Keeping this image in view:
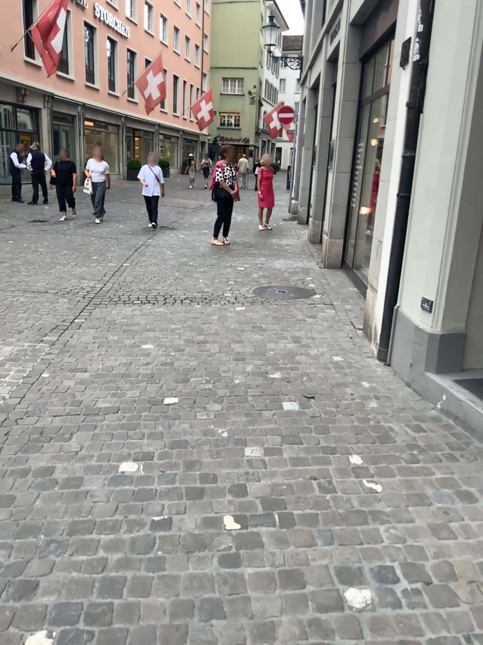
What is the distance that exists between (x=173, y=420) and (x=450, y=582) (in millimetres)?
1615

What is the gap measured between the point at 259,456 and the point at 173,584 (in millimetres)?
888

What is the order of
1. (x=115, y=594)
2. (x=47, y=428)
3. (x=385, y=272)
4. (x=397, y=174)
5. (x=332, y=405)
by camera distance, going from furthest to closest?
1. (x=385, y=272)
2. (x=397, y=174)
3. (x=332, y=405)
4. (x=47, y=428)
5. (x=115, y=594)

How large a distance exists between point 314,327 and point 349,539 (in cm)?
278

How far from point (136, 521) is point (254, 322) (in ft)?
9.36

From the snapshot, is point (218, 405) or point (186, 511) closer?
point (186, 511)

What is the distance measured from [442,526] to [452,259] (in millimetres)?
1515

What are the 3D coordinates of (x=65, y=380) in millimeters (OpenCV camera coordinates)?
(-1138, 422, 3475)

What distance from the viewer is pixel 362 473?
2449mm

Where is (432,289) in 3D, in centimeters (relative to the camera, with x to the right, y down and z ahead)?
(115, -15, 319)

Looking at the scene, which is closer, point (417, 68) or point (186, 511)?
point (186, 511)

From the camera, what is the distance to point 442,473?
2.45m

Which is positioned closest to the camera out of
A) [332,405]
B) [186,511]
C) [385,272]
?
[186,511]

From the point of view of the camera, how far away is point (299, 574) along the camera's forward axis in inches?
73.0

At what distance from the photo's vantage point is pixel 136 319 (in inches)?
190

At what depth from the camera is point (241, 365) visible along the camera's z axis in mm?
3822

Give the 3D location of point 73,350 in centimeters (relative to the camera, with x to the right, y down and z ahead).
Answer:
(-126, 26, 403)

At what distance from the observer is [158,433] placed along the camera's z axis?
2.82 m

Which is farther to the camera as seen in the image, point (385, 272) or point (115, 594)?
point (385, 272)

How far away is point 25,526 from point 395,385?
7.67 ft

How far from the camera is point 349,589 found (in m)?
1.78

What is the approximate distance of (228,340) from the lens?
4352mm

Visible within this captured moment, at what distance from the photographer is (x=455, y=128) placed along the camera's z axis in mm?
2867
